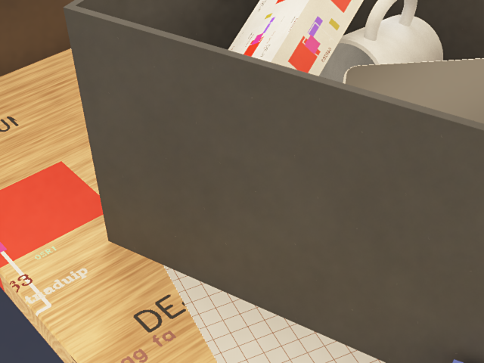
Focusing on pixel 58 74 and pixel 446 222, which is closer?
pixel 446 222

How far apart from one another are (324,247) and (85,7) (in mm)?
237

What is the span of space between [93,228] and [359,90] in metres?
0.33

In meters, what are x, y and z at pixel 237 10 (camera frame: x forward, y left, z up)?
(0.782, 0.004, 0.156)

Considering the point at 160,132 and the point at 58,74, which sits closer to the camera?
the point at 160,132

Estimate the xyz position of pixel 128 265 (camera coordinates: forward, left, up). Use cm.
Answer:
(70.7, 9.4, -6.9)

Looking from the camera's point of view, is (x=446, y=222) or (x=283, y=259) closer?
(x=446, y=222)

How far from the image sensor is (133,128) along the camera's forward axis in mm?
625

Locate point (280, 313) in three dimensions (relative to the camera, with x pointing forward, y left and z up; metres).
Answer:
(0.652, -0.030, -0.100)

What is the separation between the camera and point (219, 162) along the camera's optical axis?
59.3cm

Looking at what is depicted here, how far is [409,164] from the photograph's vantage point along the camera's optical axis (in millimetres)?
501

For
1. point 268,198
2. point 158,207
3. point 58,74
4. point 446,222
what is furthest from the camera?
point 58,74

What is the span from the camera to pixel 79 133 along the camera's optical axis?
85.7 centimetres

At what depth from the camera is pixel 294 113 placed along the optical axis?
1.732 feet

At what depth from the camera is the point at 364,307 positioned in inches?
23.41

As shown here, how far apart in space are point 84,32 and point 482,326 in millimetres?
330

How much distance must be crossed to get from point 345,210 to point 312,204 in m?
0.03

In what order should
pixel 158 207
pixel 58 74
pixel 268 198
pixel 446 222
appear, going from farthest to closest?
pixel 58 74 → pixel 158 207 → pixel 268 198 → pixel 446 222

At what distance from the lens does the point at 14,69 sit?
956 mm

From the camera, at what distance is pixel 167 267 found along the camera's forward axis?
0.70 meters

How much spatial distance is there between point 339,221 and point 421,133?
10.1cm

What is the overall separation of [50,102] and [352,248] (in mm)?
452

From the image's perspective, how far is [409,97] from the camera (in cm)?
58.2
